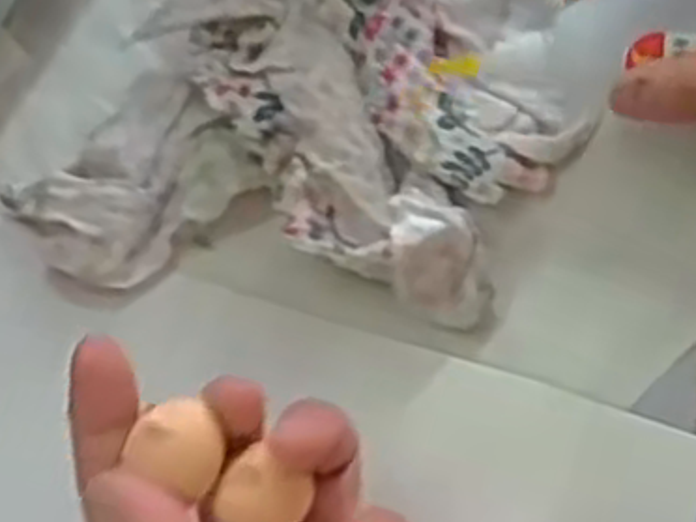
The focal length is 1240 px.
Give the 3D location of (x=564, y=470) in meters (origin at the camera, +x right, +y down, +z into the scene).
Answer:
(0.068, 0.066, 0.390)

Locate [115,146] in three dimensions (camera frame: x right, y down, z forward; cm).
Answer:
(-7.7, -3.9, 43.4)

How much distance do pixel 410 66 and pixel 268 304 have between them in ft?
0.302

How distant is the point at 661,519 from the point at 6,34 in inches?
11.07

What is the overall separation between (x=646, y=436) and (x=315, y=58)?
16.7cm

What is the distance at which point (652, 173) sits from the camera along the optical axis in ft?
1.366

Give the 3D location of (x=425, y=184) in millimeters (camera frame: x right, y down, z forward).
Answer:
(26, -26, 416)

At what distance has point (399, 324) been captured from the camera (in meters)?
0.411

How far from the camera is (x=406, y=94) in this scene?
1.357 ft

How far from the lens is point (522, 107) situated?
422mm

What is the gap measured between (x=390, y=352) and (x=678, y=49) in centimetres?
13.5

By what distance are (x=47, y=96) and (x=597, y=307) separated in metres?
0.207

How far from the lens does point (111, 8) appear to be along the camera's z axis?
1.530 ft

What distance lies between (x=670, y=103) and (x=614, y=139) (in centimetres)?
5.2

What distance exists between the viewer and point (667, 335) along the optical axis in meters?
0.399

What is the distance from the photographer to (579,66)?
0.383 m

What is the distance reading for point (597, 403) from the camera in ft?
1.284

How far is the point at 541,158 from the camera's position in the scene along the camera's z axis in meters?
0.416
